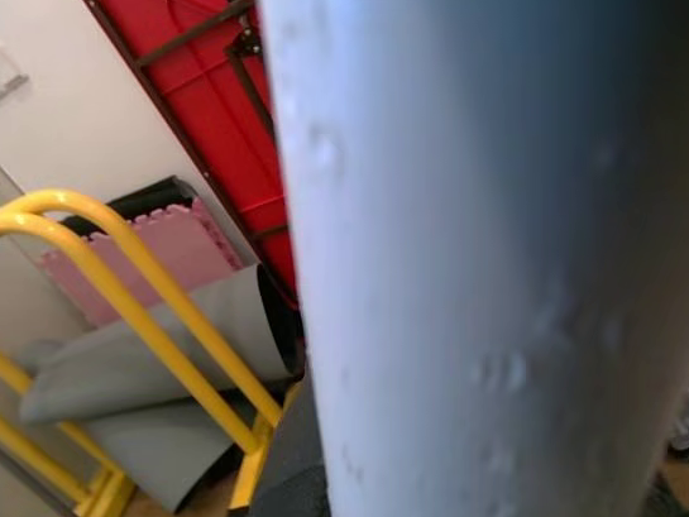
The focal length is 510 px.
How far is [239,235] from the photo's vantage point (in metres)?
1.098

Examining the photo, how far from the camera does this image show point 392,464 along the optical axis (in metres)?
0.053

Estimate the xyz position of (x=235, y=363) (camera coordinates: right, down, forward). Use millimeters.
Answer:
(-201, 193, 946)

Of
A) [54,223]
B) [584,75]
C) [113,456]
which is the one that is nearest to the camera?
[584,75]

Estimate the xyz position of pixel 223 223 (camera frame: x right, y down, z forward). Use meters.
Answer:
(-0.256, -0.075, 1.089)

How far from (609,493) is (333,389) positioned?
0.032 m

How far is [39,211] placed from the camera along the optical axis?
0.832 m

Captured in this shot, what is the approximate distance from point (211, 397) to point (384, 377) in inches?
38.01

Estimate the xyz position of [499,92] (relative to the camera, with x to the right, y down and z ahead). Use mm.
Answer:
(12, -12, 38)

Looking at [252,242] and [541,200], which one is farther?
[252,242]

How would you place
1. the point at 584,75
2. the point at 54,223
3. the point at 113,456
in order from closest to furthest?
the point at 584,75 < the point at 54,223 < the point at 113,456

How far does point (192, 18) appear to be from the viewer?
0.848 m

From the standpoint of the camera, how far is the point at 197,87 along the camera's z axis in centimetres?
90.1

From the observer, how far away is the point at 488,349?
4.5 cm

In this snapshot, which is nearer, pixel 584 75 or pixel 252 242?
pixel 584 75

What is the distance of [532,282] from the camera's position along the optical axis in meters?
0.042

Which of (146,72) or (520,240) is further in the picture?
(146,72)

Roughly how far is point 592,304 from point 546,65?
20 millimetres

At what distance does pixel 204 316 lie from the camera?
0.913 m

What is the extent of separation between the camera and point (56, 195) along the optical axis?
83.0cm

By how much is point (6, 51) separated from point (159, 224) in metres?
0.428
